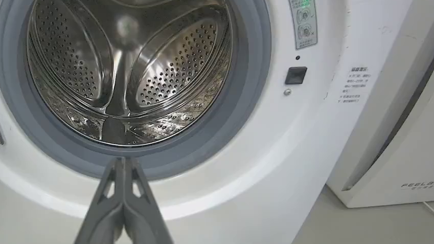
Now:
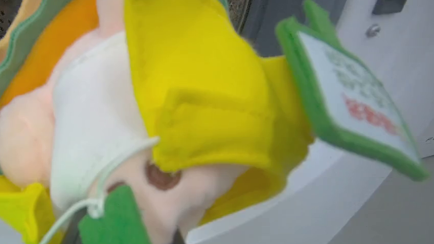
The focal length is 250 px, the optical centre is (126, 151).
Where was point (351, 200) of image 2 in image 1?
[298, 204]
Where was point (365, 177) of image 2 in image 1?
[303, 185]
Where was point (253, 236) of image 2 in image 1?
[227, 221]
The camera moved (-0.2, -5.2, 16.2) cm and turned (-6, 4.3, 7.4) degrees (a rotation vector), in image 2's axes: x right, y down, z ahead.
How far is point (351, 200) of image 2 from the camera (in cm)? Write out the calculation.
Same point in image 1: (298, 204)
Lens distortion: too large to triangulate
Depth by eye: about 29.6 cm
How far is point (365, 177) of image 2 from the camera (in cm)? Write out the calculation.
Same point in image 1: (303, 185)
Lens distortion: too large to triangulate
Depth by eye: about 26.3 cm
